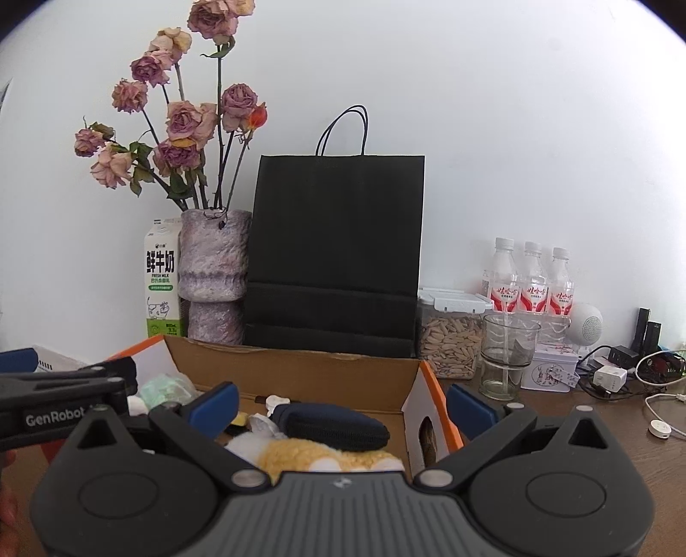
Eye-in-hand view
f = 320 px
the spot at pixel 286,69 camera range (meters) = 0.483
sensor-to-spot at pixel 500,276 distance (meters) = 0.467
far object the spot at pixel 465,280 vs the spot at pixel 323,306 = spot at pixel 465,280
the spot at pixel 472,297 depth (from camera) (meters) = 0.467
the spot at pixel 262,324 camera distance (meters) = 0.463
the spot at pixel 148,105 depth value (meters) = 0.523
